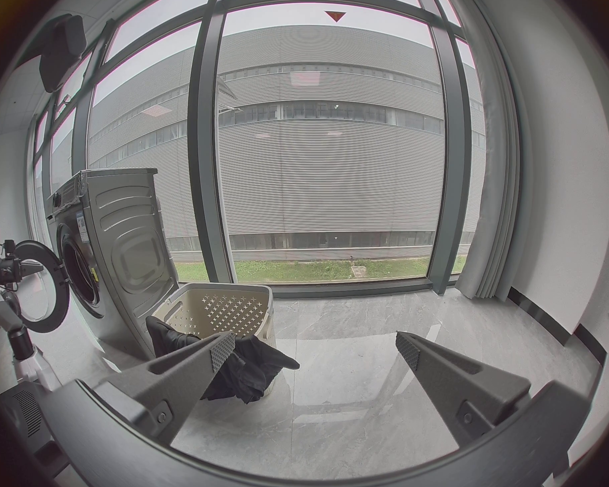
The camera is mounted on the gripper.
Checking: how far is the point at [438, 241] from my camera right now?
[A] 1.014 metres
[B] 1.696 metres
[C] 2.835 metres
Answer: A
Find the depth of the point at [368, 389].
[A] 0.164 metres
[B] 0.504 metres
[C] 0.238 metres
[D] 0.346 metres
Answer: B
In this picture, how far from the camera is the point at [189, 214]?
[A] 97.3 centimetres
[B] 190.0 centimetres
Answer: A
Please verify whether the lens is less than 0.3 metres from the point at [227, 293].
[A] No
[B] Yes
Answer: A
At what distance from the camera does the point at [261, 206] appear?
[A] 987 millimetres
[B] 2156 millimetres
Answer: A
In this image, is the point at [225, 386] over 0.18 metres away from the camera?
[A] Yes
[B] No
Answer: A
